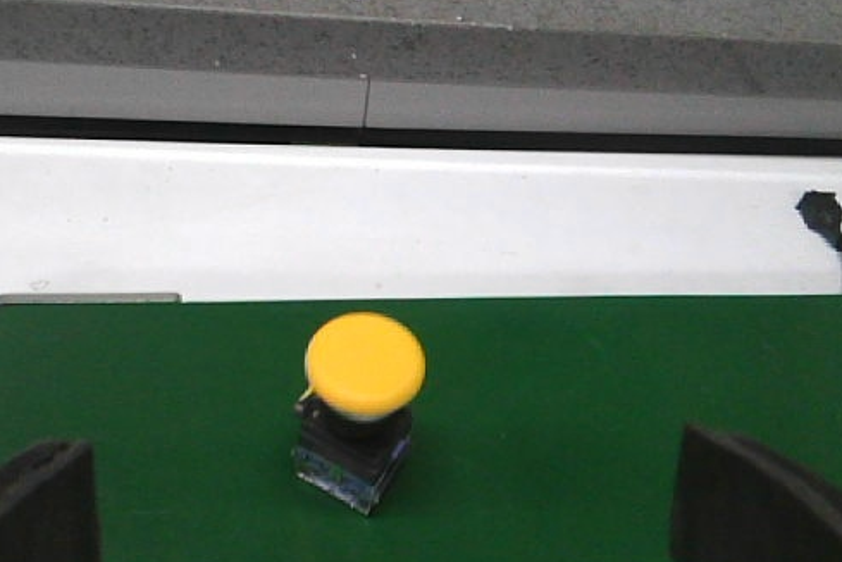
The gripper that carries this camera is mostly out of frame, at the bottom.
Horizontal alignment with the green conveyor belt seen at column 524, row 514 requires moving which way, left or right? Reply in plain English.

To center on the green conveyor belt seen at column 524, row 514, the arm must translate right.

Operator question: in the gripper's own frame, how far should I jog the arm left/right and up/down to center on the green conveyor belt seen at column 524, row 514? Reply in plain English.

Aligning the claw with the green conveyor belt seen at column 524, row 514 in the gripper's own frame takes 5.6 centimetres right and 11.8 centimetres down.

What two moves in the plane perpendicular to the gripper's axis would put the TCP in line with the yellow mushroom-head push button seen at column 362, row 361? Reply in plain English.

In the tool frame, pointing the fingers straight at the yellow mushroom-head push button seen at column 362, row 361 calls for a shift of 0.5 centimetres left and 4.3 centimetres down.

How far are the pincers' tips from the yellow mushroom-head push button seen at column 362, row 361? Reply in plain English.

Measured at the fingertips, my distance to the yellow mushroom-head push button seen at column 362, row 361 is 15.8 centimetres.

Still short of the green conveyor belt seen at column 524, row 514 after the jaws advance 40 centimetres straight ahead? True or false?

false

